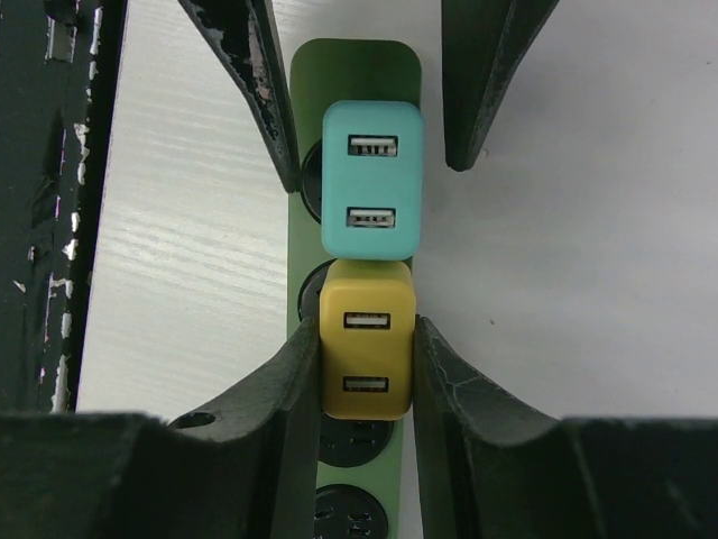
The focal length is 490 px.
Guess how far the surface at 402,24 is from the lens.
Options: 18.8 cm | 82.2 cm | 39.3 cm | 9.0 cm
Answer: 18.8 cm
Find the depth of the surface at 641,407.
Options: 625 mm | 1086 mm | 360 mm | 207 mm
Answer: 207 mm
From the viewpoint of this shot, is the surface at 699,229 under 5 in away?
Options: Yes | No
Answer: No
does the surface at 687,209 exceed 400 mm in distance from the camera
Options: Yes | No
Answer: No
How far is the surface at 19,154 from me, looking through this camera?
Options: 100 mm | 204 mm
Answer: 204 mm
